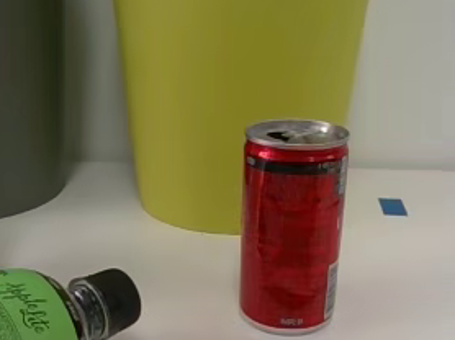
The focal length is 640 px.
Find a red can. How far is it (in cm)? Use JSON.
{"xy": [295, 188], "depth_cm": 30.6}
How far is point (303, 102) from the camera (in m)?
0.436
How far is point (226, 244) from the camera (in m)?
0.450
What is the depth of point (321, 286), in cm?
33.2
